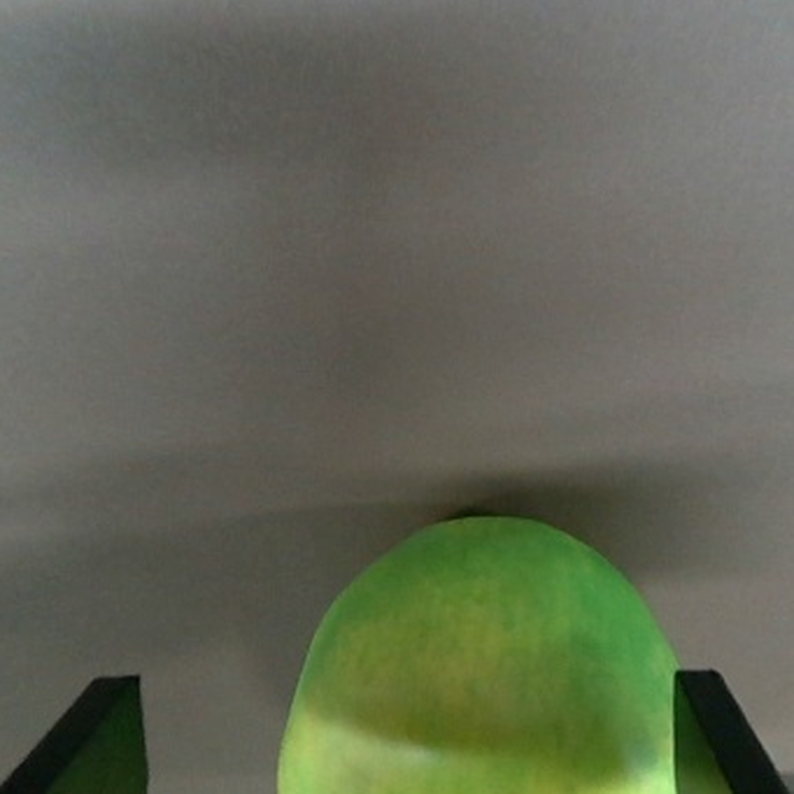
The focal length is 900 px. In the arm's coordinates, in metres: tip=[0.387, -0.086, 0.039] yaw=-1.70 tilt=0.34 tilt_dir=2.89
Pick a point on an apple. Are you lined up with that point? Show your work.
Apple: at (476, 764)
Where the gripper would land: (409, 690)
Error right in the image ≈ 0.013 m
Error up in the image ≈ 0.000 m
Image right, in the arm's axes = (cos(yaw), sin(yaw)) = (cos(-1.70), sin(-1.70)) = (-0.129, -0.992)
Image up, in the arm's axes = (-sin(yaw), cos(yaw)) = (0.992, -0.129)
Move = error right × image right + error up × image up = 0.013 × (-0.129, -0.992) + 0.000 × (0.992, -0.129) = (-0.002, -0.013) m
New position = tip + move = (0.387, -0.086) + (-0.002, -0.013) = (0.385, -0.099) m
Length of the move = √((-0.002)² + (-0.013)²) = 0.013 m
Lined up (within 0.02 m)? 0.013 < 0.02, so yes
